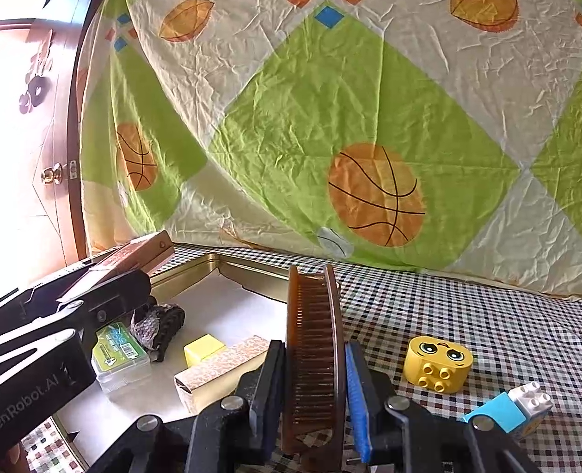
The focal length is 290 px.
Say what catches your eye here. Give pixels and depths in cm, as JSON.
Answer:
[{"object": "patterned carton", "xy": [217, 368], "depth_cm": 17.1}, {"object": "yellow brick", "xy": [438, 361], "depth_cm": 19.7}, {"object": "green box", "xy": [119, 357], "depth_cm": 19.2}, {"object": "tin", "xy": [198, 276], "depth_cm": 37.4}, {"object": "blue-white brick", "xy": [515, 408], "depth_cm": 12.0}, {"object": "comb", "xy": [314, 364], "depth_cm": 10.4}]

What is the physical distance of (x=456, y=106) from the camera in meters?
0.346

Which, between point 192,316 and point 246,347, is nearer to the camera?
point 246,347

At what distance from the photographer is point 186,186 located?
0.554 m

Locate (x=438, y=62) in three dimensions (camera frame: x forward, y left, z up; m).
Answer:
(0.336, -0.216, 0.279)

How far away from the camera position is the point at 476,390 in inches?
7.51

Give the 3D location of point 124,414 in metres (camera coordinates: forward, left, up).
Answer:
(0.161, 0.134, -0.131)

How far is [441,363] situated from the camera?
19.5 cm

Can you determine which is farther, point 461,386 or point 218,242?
point 218,242

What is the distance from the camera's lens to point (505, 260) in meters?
0.368

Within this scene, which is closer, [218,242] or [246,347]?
[246,347]

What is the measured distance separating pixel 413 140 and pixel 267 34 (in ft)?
1.021

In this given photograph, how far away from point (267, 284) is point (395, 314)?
16.7 centimetres

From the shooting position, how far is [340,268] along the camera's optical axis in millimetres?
472

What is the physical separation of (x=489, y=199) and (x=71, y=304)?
1.589 ft

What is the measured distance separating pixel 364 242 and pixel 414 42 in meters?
0.348

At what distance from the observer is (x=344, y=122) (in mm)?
410

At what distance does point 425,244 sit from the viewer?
1.356 ft
